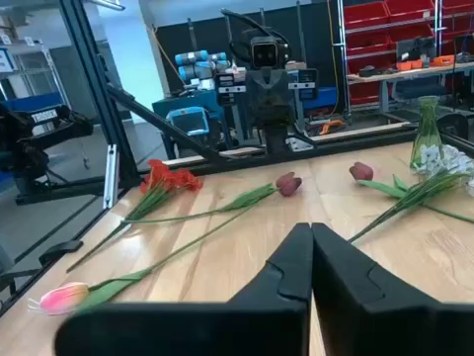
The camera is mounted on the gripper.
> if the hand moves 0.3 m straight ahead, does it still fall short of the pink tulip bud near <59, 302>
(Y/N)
N
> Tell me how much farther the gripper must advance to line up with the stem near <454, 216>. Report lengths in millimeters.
Around 290 mm to go.
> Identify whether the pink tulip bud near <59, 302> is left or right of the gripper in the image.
The answer is left.
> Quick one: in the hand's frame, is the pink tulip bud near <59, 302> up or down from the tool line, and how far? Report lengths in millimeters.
It's 190 mm down in the gripper's frame.
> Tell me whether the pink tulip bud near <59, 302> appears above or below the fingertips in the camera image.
The pink tulip bud near <59, 302> appears below the fingertips in the camera image.
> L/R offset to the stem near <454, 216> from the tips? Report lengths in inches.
Probably 8.8 in to the right.
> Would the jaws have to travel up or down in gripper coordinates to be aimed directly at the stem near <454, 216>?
Go down.
